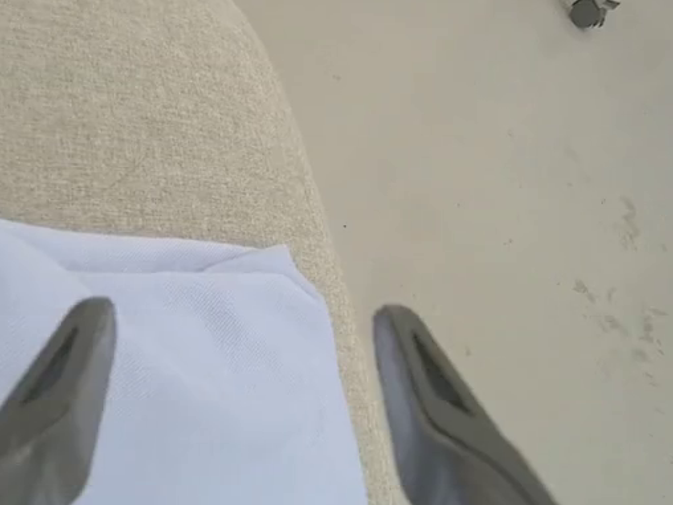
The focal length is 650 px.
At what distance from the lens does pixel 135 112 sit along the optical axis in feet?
0.86

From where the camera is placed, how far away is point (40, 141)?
22.9cm

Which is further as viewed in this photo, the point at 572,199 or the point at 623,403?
the point at 572,199

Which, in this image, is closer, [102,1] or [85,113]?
[85,113]

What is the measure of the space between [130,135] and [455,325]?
62.4cm

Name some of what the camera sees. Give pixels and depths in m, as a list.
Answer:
- floor [631, 249]: 1.054 m

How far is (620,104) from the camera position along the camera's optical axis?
4.028 feet

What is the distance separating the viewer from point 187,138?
273 millimetres

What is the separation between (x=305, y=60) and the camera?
0.90m

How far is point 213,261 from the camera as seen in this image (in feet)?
0.78

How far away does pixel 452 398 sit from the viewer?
0.297 feet

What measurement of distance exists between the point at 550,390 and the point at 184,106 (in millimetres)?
698

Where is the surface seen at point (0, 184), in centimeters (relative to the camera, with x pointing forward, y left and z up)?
(21.1, 11.5, 2.3)

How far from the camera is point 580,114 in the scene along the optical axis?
1.15 m

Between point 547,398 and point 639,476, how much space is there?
149 mm

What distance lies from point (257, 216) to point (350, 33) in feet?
2.46

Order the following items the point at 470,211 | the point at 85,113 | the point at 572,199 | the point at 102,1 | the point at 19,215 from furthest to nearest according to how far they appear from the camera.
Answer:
the point at 572,199
the point at 470,211
the point at 102,1
the point at 85,113
the point at 19,215

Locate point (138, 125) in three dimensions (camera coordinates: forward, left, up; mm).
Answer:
(260, 80, 52)
